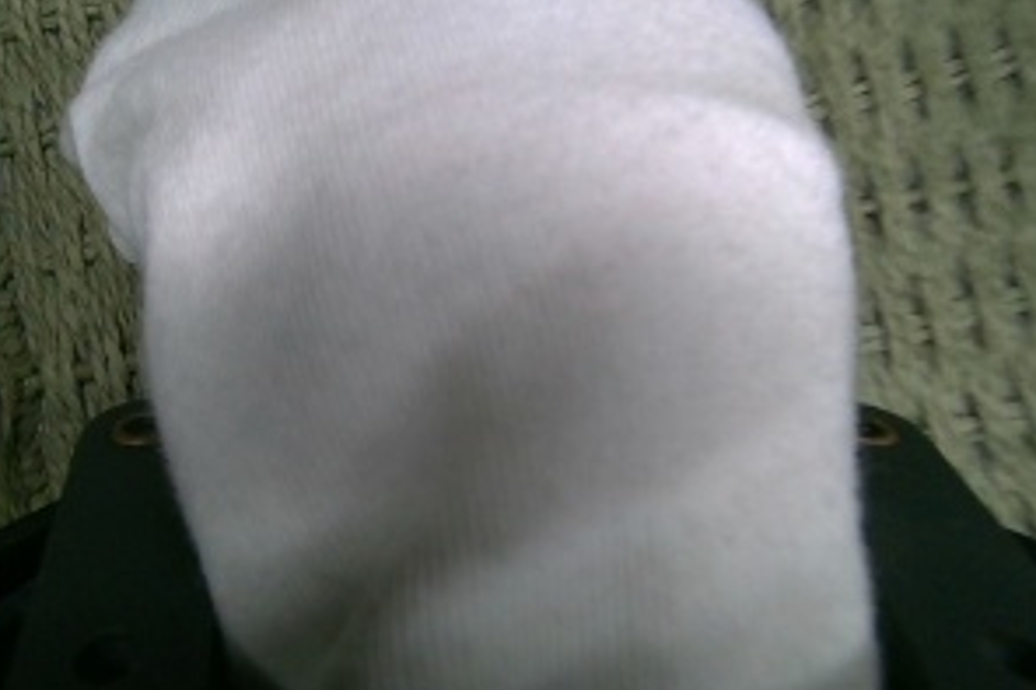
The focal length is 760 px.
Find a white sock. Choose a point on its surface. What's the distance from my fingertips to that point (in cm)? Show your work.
Where the fingertips would meet: pixel (477, 308), depth ~ 11.2 cm
White sock: pixel (491, 330), depth ~ 5.9 cm
Ahead = object depth - fingertip depth = 5.9 - 11.2 = -5.3 cm
Right of the fingertips ~ -0.4 cm
Down from the fingertips ~ 0.1 cm
Total distance = sqrt(ahead**2 + right**2 + down**2) = sqrt((-5.3)**2 + (-0.4)**2 + 0.1**2) = 5.3 cm
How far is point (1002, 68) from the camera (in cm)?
16.2
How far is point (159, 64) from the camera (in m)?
0.07
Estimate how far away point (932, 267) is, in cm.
15.8
